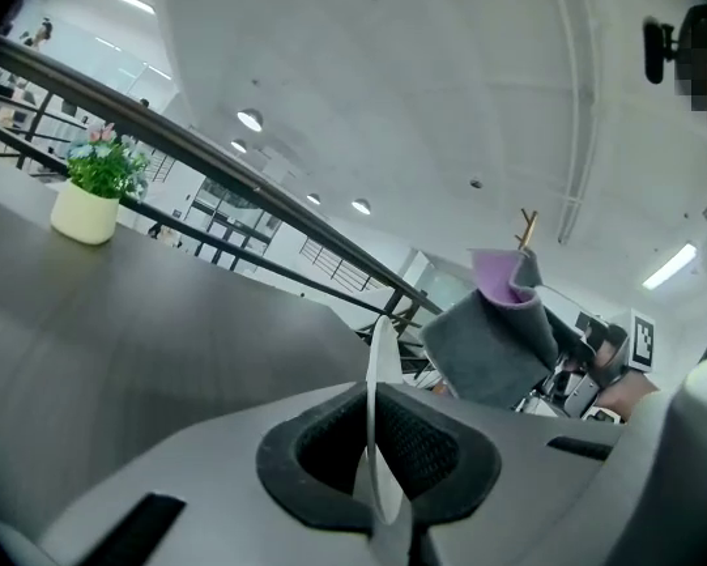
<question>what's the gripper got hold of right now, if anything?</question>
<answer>A thin, white, flat object seen edge-on</answer>
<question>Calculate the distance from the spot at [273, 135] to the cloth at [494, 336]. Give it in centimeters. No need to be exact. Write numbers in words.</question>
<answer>seven hundred twelve centimetres</answer>
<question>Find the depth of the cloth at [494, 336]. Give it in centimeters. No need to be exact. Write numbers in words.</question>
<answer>nineteen centimetres</answer>
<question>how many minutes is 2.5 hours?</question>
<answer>150 minutes</answer>
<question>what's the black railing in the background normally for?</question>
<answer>It acts as a barrier to keep people from falling over an edge.</answer>
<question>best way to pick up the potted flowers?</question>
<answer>Grip the pot by its sides and keep it upright, without squeezing the flowers or leaves.</answer>
